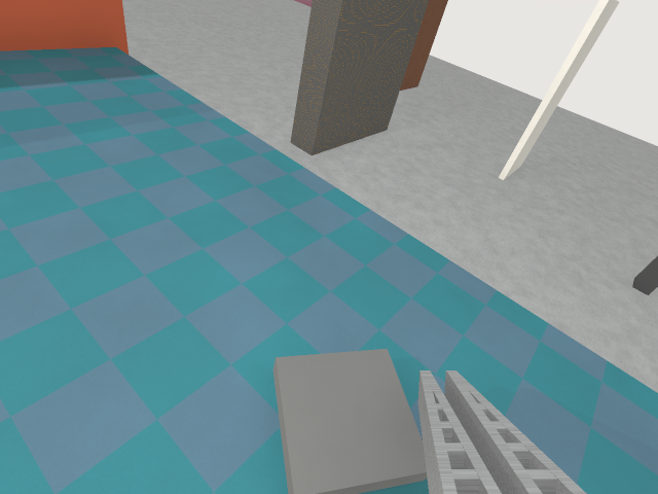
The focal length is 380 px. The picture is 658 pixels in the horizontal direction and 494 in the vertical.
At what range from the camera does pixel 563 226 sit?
1749 millimetres

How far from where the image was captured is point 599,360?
0.193 meters

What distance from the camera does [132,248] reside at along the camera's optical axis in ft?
0.603

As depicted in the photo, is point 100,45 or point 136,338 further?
point 100,45

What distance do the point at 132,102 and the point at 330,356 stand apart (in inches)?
10.63

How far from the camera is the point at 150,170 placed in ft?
0.775

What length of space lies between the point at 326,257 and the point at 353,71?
1624mm

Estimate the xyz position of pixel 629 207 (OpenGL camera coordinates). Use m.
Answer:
(1.669, 0.220, -2.086)

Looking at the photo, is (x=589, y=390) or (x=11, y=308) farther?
(x=589, y=390)

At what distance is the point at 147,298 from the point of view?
16.4 centimetres

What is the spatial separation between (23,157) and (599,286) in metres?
1.739

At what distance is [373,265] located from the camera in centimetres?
21.2

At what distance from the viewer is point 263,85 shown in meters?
2.318

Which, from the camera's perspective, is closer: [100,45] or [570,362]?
[570,362]

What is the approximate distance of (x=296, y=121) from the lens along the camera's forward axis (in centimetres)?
172.9

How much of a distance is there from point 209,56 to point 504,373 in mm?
2850

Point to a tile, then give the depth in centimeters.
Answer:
[345, 424], 13.1 centimeters

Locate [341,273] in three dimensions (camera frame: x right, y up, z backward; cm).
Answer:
(0.7, -1.4, -20.2)
